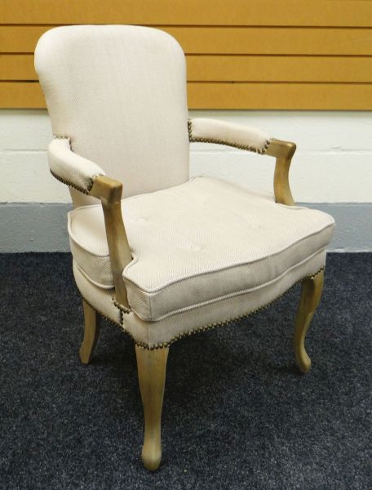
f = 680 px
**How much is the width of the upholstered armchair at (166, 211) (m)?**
0.658 meters

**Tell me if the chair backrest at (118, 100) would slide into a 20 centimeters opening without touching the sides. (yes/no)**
no

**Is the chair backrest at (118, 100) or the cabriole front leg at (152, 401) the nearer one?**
the cabriole front leg

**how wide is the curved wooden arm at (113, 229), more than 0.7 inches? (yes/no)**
yes

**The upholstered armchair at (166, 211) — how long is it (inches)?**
43.1 inches

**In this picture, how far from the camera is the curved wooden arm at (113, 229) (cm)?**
158.8 centimeters

